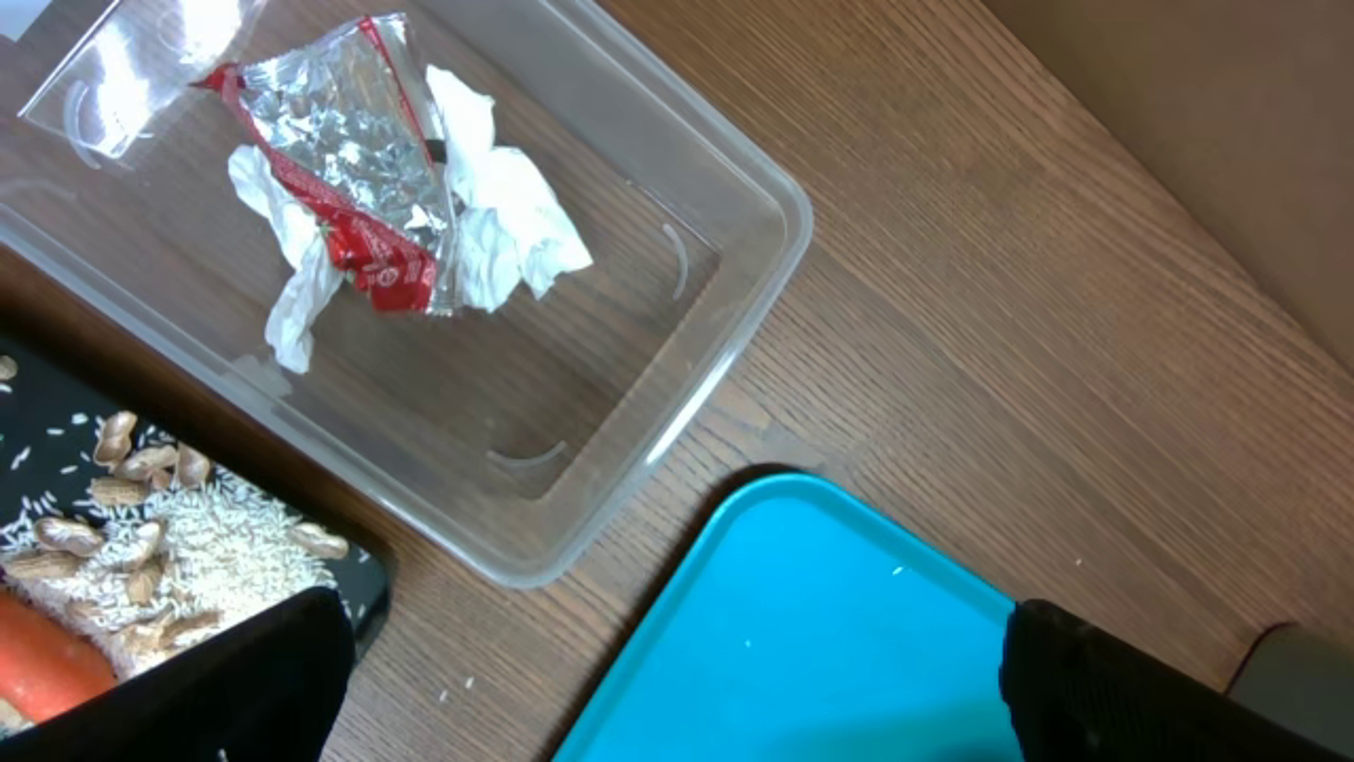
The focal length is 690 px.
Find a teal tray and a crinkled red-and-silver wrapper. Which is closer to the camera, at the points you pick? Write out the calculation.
Teal tray: pixel (811, 655), depth ≈ 36.5 cm
Crinkled red-and-silver wrapper: pixel (331, 104), depth ≈ 27.1 cm
Compare the depths: 27.1 < 36.5
Closer: crinkled red-and-silver wrapper
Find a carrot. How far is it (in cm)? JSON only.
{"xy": [53, 667], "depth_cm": 28.4}
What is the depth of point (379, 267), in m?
0.282
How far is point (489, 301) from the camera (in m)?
0.325
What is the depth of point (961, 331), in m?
0.381
